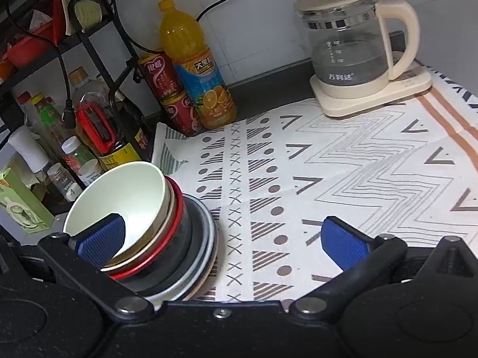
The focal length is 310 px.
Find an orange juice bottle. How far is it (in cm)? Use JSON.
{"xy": [180, 32], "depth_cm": 51.3}
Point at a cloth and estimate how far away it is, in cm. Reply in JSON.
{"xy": [428, 166], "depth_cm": 33.4}
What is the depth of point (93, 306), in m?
0.05
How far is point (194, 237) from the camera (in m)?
0.34
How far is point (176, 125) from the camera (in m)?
0.64
